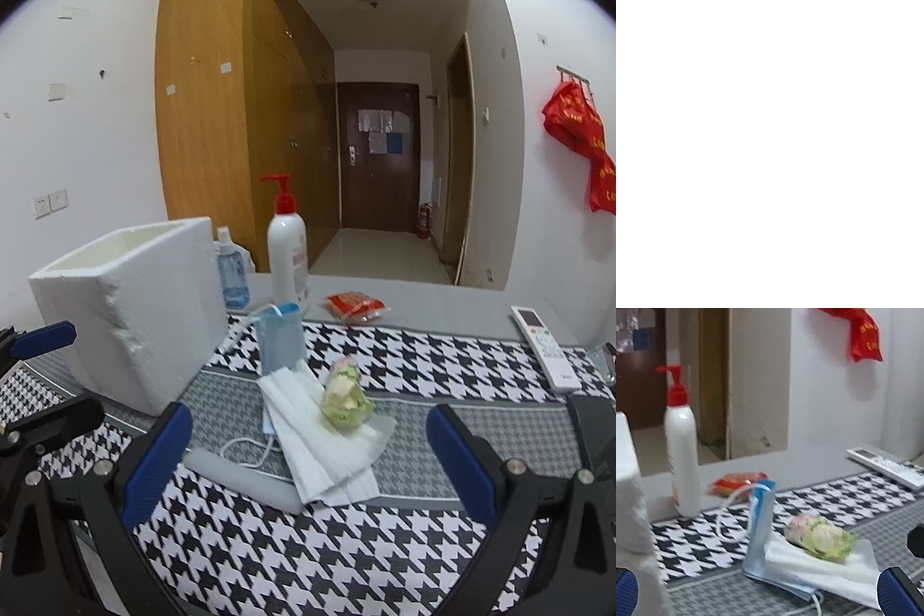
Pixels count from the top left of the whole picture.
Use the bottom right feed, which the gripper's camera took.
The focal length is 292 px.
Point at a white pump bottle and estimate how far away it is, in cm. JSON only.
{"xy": [681, 458], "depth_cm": 34.5}
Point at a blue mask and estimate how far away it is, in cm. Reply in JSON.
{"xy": [761, 529], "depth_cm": 27.6}
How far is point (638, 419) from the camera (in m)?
3.533
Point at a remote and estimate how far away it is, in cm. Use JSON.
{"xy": [889, 465], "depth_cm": 50.4}
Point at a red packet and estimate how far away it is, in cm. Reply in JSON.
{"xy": [735, 482], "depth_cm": 43.4}
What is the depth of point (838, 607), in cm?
24.7
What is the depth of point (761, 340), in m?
1.541
